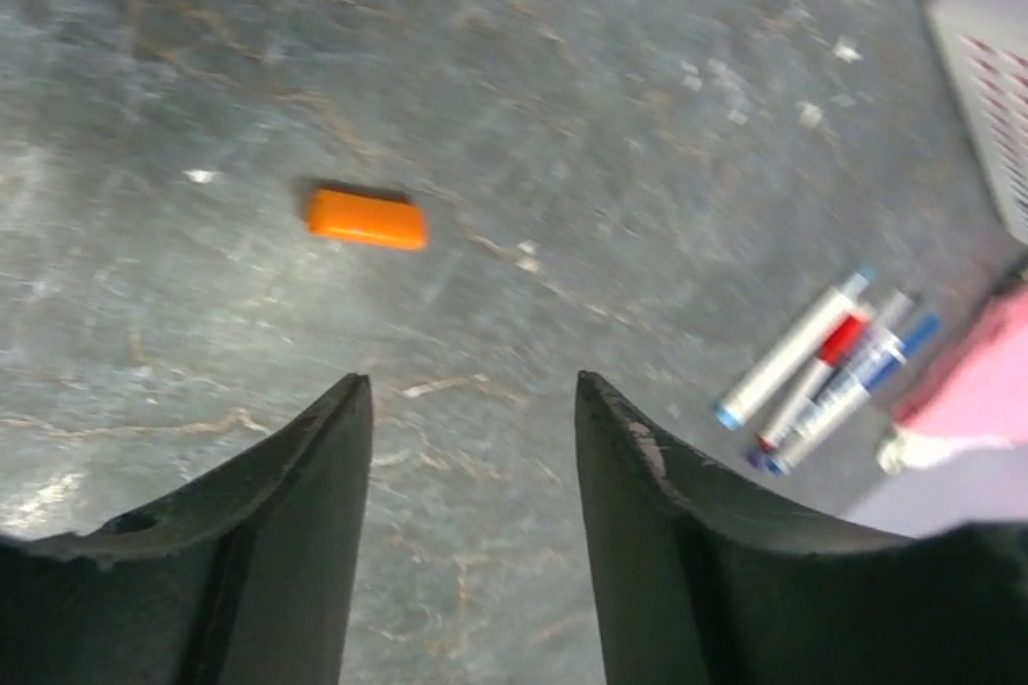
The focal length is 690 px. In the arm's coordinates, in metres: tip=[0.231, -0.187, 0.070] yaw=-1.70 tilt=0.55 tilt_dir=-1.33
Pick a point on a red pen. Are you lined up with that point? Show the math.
Red pen: pixel (841, 342)
Going straight down, the gripper lands at: (357, 246)
Error right in the image ~ 0.265 m
Error up in the image ~ -0.151 m
Image right, in the arm's axes = (cos(yaw), sin(yaw)) = (cos(-1.70), sin(-1.70)) = (-0.129, -0.992)
Image up, in the arm's axes = (-sin(yaw), cos(yaw)) = (0.992, -0.129)
Move = error right * image right + error up * image up = 0.265 * (-0.129, -0.992) + (-0.151) * (0.992, -0.129) = (-0.184, -0.243) m
Goal = tip + move = (0.231, -0.187) + (-0.184, -0.243) = (0.047, -0.430) m
Distance to move = sqrt((-0.184)**2 + (-0.243)**2) = 0.305 m
Lined up (within 0.02 m)? 0.305 >= 0.02, so no
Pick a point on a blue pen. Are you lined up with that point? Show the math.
Blue pen: pixel (827, 415)
Going straight down, the gripper lands at: (357, 246)
Error right in the image ~ 0.287 m
Error up in the image ~ -0.225 m
Image right, in the arm's axes = (cos(yaw), sin(yaw)) = (cos(-1.70), sin(-1.70)) = (-0.129, -0.992)
Image up, in the arm's axes = (-sin(yaw), cos(yaw)) = (0.992, -0.129)
Move = error right * image right + error up * image up = 0.287 * (-0.129, -0.992) + (-0.225) * (0.992, -0.129) = (-0.260, -0.256) m
Goal = tip + move = (0.231, -0.187) + (-0.260, -0.256) = (-0.029, -0.443) m
Distance to move = sqrt((-0.260)**2 + (-0.256)**2) = 0.365 m
Lined up (within 0.02 m)? 0.365 >= 0.02, so no
